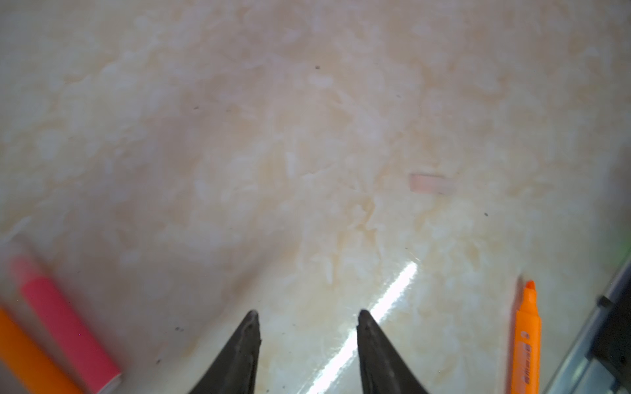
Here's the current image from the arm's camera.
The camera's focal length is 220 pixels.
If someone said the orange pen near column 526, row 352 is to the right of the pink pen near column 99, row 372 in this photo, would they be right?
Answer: yes
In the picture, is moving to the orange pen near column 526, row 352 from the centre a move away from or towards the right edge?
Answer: towards
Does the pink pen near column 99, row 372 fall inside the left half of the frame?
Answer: yes
